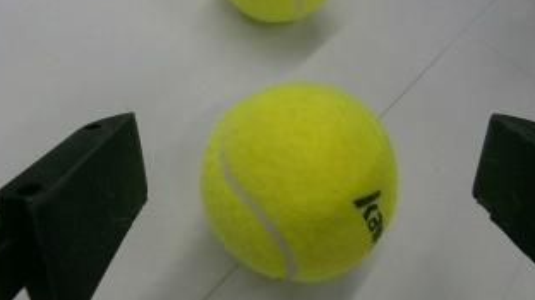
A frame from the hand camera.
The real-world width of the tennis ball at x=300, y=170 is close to 5.8 centimetres.
